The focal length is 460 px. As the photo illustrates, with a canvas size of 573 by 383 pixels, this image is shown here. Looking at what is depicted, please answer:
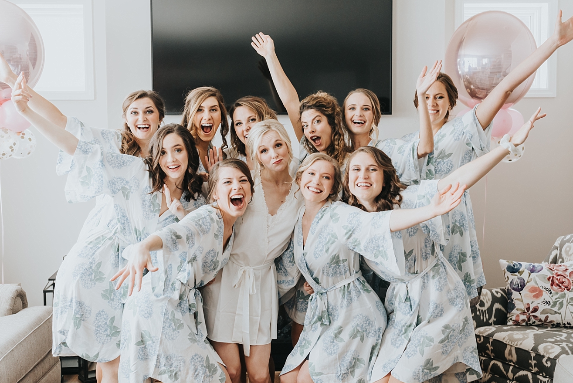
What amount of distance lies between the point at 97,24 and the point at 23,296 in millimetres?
1900

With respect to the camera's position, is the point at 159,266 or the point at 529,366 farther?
the point at 529,366

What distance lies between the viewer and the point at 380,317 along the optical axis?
1.86 m

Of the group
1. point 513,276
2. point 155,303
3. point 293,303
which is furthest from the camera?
point 513,276

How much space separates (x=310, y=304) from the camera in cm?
189

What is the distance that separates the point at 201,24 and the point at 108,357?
7.05ft

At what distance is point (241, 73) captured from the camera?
309cm

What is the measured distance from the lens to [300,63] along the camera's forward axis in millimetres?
3112

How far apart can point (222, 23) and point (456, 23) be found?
1.67 metres

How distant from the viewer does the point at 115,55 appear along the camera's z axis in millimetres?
3054

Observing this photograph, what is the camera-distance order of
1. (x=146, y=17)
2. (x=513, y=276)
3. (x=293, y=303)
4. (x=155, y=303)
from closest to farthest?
(x=155, y=303)
(x=293, y=303)
(x=513, y=276)
(x=146, y=17)

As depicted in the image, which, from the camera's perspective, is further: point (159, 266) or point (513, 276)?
point (513, 276)

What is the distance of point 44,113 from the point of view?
6.28ft

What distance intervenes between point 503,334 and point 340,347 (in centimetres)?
97

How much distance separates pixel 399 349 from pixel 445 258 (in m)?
0.49

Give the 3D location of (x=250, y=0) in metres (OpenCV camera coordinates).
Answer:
(-0.24, -1.27, 3.06)

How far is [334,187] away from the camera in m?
1.90

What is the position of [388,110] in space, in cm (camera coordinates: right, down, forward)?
(69, -55, 311)

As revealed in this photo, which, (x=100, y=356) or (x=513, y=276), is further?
(x=513, y=276)

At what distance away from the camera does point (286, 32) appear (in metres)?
3.09

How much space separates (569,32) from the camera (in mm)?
1909

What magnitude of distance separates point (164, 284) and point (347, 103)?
1.22 meters

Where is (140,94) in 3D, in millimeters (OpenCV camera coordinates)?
(-684, -452, 2143)
